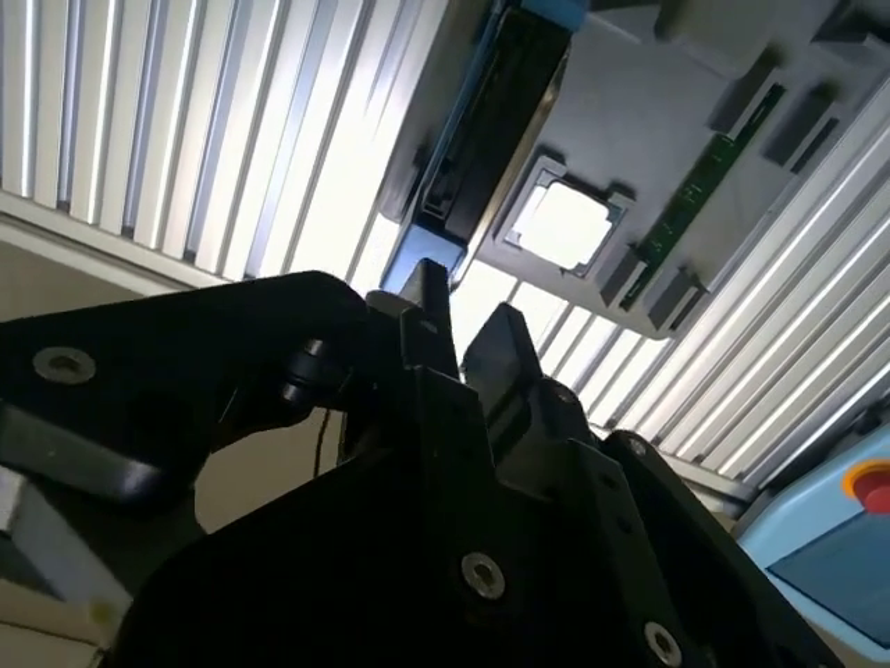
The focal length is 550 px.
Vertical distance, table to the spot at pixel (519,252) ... 16mm
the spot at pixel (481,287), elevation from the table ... 0mm
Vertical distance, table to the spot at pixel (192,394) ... 263mm
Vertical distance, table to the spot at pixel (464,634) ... 287mm
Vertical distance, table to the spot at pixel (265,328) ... 242mm
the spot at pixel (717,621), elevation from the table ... 268mm
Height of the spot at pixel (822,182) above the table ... 0mm
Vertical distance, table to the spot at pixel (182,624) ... 291mm
